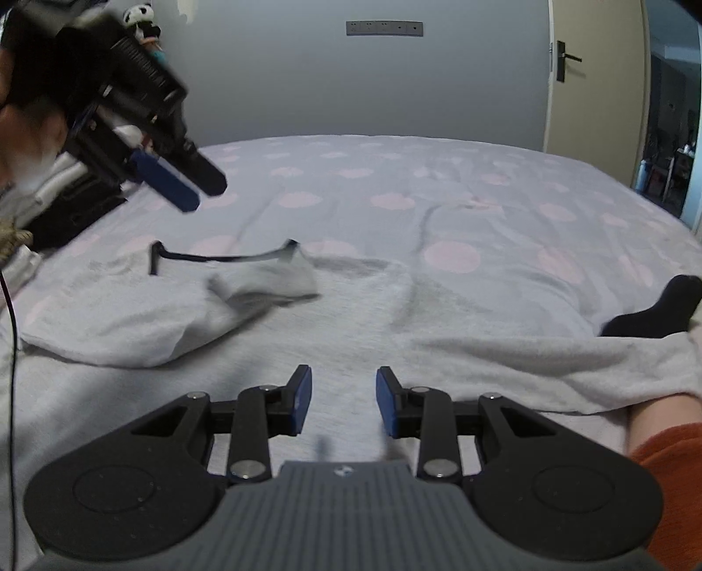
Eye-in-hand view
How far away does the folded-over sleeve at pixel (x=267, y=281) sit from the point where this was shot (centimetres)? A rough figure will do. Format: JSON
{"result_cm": 32}
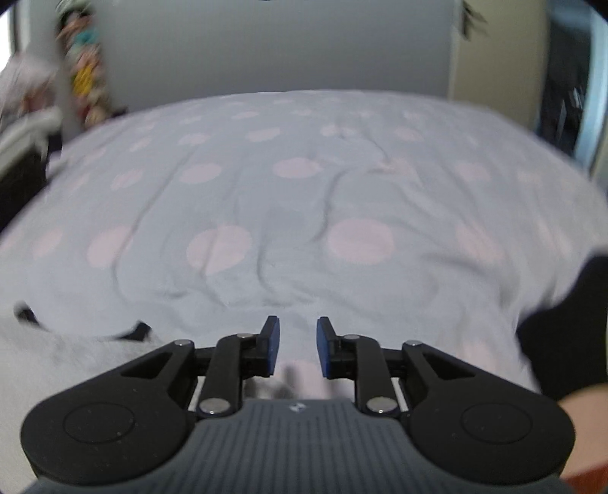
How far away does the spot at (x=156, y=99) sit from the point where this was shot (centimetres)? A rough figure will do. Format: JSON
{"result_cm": 151}
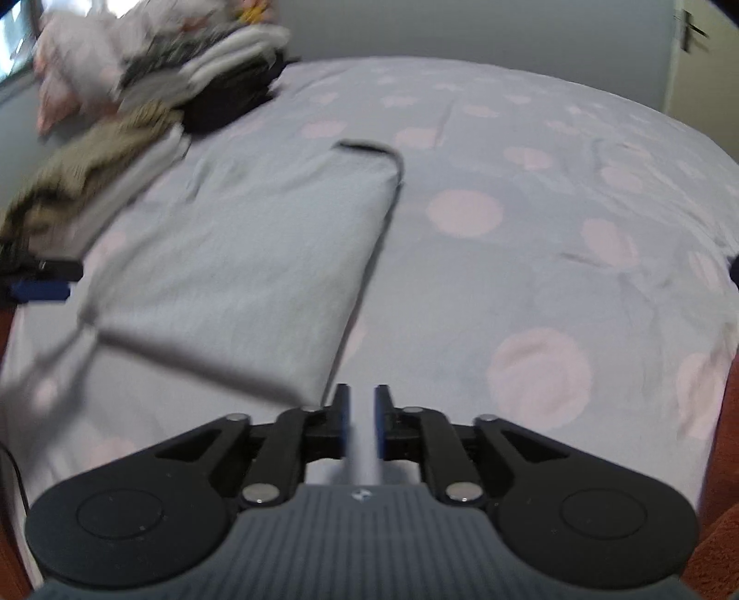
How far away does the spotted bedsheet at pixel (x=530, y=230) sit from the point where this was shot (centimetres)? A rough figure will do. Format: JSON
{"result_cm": 28}
